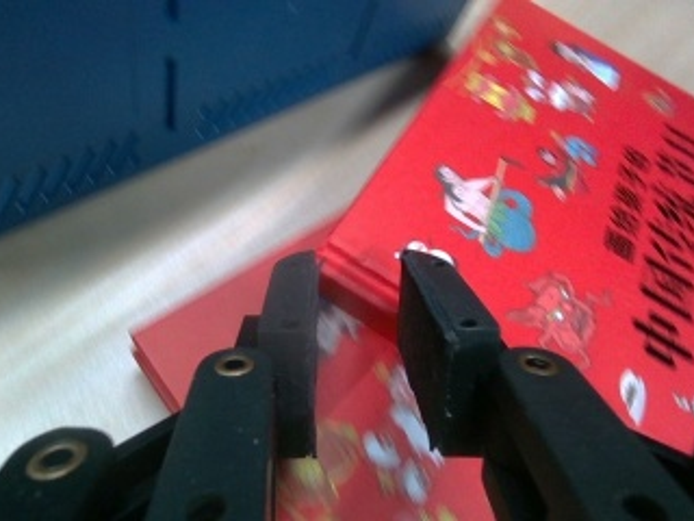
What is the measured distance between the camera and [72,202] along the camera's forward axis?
13.0 cm

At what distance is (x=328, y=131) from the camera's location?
0.183m

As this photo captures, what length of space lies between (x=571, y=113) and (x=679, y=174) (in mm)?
44

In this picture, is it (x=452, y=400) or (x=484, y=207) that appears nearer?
(x=452, y=400)

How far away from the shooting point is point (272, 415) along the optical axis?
2.35 inches

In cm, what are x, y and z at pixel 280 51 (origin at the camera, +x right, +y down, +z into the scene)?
(-2.1, -6.7, 14.9)

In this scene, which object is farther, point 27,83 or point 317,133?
point 317,133

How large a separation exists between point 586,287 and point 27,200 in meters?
0.145

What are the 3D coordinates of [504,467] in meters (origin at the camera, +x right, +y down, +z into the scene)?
(0.023, 0.030, 0.070)

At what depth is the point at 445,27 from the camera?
0.746 ft

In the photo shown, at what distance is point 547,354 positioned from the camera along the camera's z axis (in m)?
0.071

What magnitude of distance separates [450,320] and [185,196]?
0.103 meters

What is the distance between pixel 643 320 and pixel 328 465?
0.279 feet

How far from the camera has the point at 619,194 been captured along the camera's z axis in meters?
0.156

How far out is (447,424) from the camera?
2.99 inches

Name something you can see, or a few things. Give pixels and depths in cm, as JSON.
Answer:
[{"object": "blue three-slot file rack", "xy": [18, 111], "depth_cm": 9.7}, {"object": "top book", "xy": [558, 196], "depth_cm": 14.4}]

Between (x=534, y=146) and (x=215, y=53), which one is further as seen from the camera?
(x=534, y=146)

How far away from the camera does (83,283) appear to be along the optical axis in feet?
0.402
